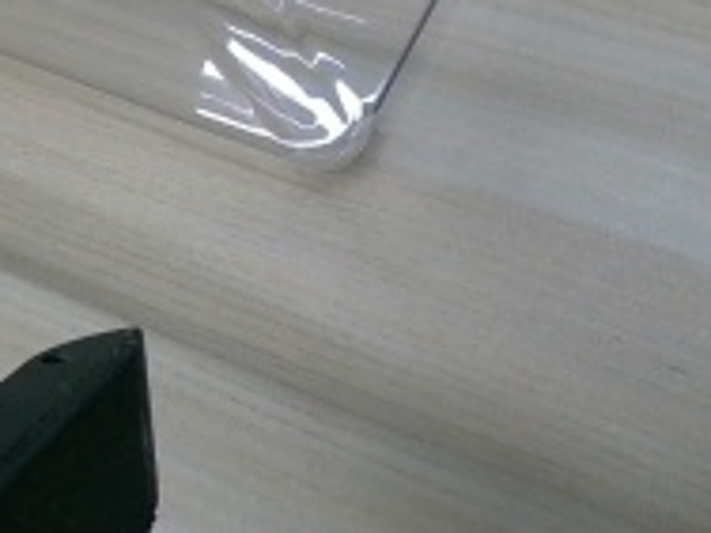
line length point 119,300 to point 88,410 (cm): 8.4
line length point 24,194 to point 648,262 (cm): 12.5
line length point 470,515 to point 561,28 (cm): 8.9
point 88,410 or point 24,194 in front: point 88,410
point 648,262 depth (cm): 13.2
